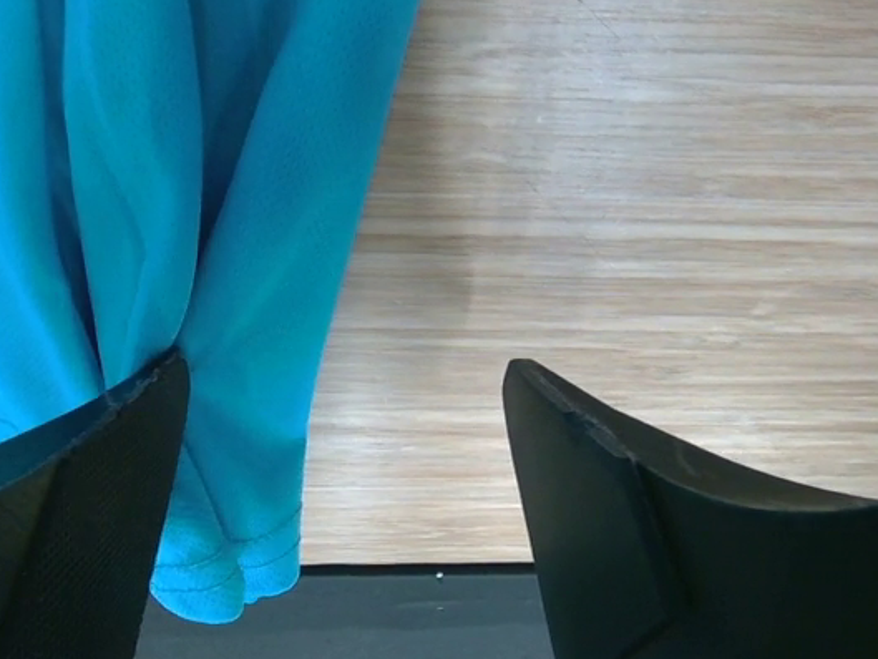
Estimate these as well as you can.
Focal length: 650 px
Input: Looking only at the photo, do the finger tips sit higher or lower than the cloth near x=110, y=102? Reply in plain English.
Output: In the photo, the finger tips appear lower than the cloth near x=110, y=102.
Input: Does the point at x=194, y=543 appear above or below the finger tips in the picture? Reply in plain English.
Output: The point at x=194, y=543 appears below the finger tips in the picture.
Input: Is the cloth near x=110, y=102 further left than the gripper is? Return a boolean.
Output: True
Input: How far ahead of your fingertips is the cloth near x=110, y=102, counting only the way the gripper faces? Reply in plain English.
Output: Depth-wise, along the approach, the cloth near x=110, y=102 lies in front of the fingers by 0.9 in.
